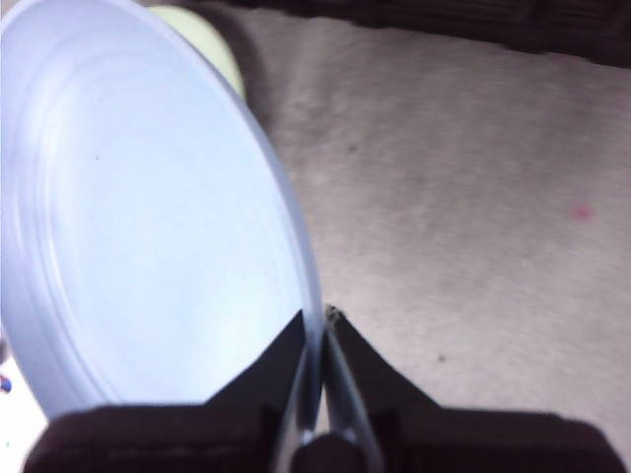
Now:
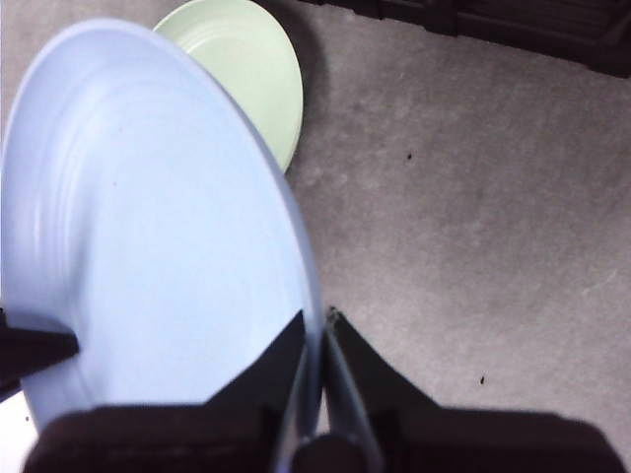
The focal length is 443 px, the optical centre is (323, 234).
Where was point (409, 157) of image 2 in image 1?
[352, 149]
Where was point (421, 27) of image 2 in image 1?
[349, 22]
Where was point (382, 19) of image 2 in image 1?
[311, 18]
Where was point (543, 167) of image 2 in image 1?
[476, 146]
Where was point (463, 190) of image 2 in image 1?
[405, 177]
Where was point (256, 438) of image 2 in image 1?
on the gripper
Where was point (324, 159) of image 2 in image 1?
hidden
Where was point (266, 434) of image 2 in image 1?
on the gripper
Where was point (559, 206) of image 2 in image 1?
[494, 183]
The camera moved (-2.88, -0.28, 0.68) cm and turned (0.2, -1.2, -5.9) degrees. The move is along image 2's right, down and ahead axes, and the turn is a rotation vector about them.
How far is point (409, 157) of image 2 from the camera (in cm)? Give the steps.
In image 1: (352, 149)
Lens distortion: small
Corrected for the turn = (352, 149) rotated by (-0.2, 1.2, 5.9) degrees = (370, 154)
Shift in x = 370 - 409 = -39 px
Pixels from centre = 370 - 323 = 47 px
Depth = (focal length × move right - pixels from centre × move ahead) / shift = (443 × (-2.88) - 47 × 0.68) / (-39) = (-1275.84 - 31.96) / (-39) = -1307.8 / (-39) = 33.5 cm
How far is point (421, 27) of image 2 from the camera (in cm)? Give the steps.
In image 1: (349, 22)
Lens distortion: small
Corrected for the turn = (349, 22) rotated by (-0.2, 1.2, 5.9) degrees = (380, 28)
Shift in x = 380 - 421 = -41 px
Pixels from centre = 380 - 323 = 57 px
Depth = (focal length × move right - pixels from centre × move ahead) / shift = (443 × (-2.88) - 57 × 0.68) / (-41) = (-1275.84 - 38.76) / (-41) = -1314.6 / (-41) = 32.1 cm
